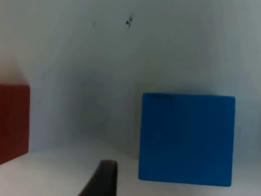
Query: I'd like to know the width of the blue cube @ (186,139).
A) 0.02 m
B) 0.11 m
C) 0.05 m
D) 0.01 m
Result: C)
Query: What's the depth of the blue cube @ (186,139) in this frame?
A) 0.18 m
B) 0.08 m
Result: A)
